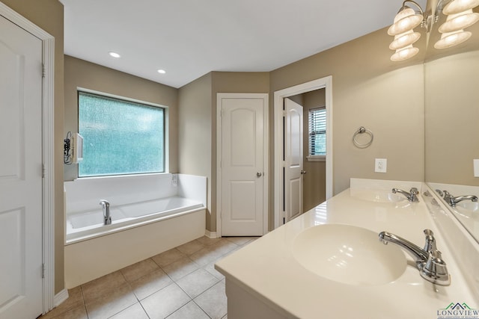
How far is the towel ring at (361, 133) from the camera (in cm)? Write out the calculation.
Edges: (362, 126), (362, 149)
Actual size ≈ 22.1 cm
Apparent size = 149 - 126 = 23 px
Focal length ≈ 180 px
Distance = focal length * actual size / apparent size = 180 * 22.1 / 23 = 173.0 cm
